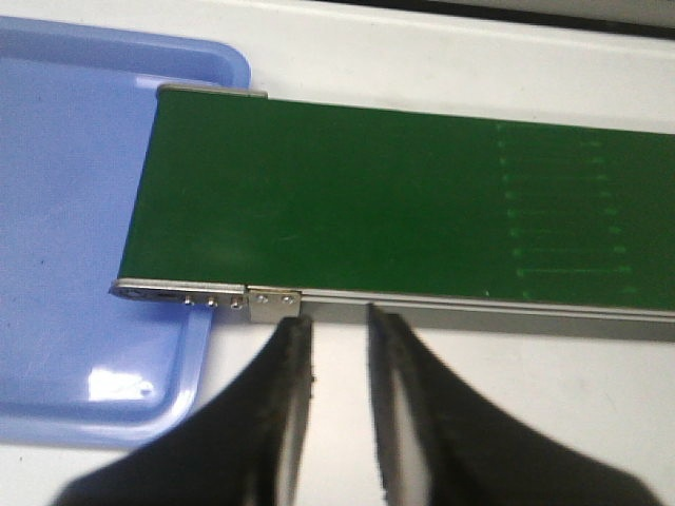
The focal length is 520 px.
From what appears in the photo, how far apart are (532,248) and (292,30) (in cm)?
30.8

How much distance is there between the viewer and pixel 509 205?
362 millimetres

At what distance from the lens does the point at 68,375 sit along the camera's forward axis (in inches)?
13.49

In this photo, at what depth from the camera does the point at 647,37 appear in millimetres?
543

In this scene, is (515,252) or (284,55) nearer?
(515,252)

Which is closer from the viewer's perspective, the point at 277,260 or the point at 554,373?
the point at 277,260

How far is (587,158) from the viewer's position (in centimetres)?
38.5

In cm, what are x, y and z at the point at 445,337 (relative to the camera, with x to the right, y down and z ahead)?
(7.9, 8.0, 38.2)

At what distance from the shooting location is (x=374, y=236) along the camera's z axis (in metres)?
0.342

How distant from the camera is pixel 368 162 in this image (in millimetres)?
366

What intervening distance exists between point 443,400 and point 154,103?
42.7 cm

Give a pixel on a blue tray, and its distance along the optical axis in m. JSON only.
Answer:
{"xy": [63, 211], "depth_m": 0.397}

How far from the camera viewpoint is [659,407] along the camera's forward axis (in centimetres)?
37.1

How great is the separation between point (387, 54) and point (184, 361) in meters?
0.335

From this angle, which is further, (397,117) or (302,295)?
(397,117)

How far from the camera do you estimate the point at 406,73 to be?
1.604ft

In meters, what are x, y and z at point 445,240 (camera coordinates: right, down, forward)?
(0.072, 0.008, 0.345)
